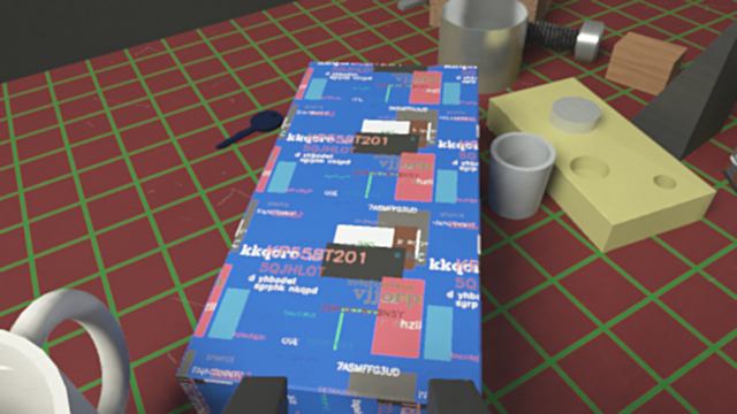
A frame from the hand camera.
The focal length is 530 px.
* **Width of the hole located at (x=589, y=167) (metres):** 0.021
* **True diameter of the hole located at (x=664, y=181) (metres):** 0.012
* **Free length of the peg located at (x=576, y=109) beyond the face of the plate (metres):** 0.008
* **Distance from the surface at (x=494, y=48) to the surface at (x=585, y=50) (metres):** 0.082
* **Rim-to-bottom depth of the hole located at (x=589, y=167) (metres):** 0.010
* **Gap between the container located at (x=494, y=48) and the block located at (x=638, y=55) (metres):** 0.063
